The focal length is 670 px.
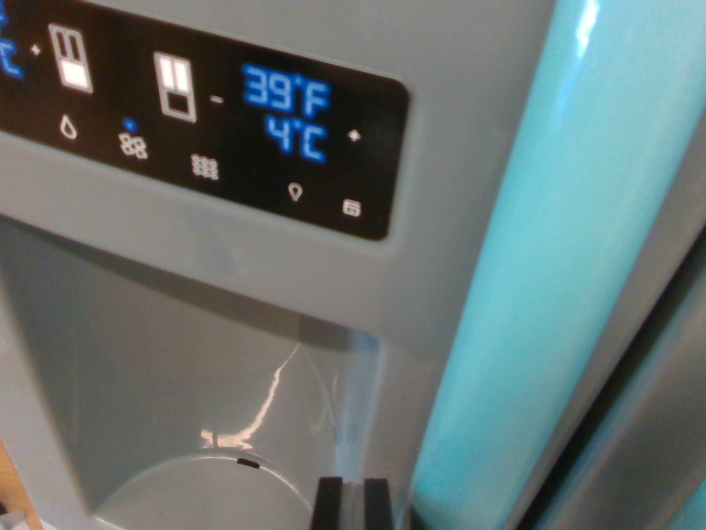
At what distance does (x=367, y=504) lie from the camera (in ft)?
0.428

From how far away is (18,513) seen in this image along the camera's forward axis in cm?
49.8

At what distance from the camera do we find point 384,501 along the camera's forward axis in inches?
5.20
